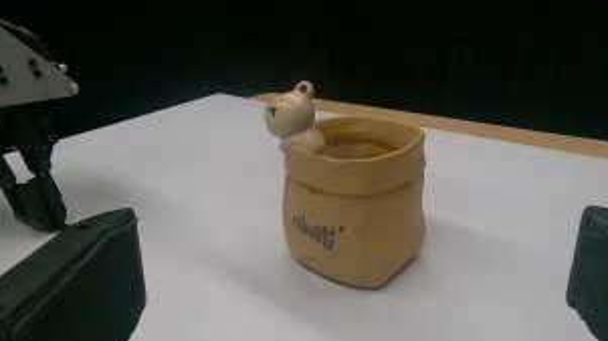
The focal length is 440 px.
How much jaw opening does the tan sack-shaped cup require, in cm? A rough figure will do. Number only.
8
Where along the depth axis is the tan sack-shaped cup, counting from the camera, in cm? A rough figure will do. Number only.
22
